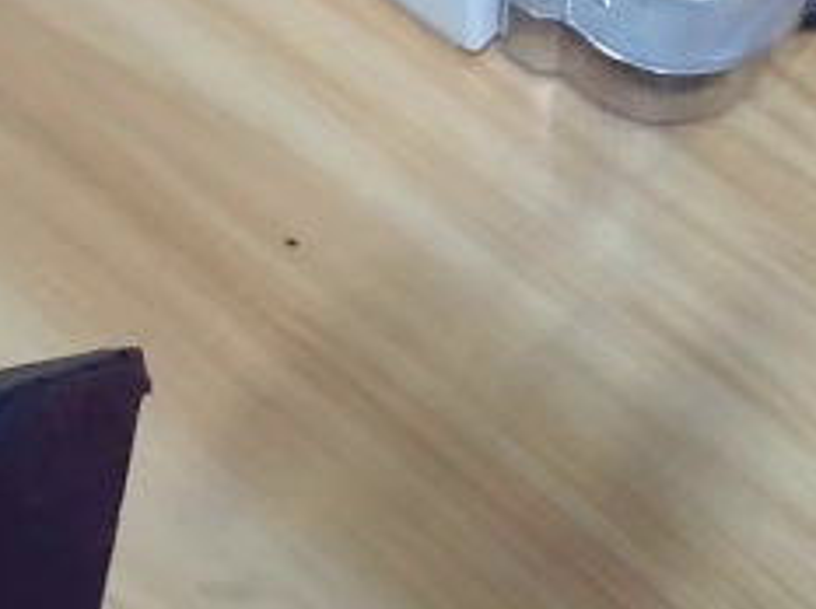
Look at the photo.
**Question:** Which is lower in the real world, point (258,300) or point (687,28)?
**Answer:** Point (258,300)

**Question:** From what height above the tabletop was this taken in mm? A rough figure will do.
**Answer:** 258 millimeters

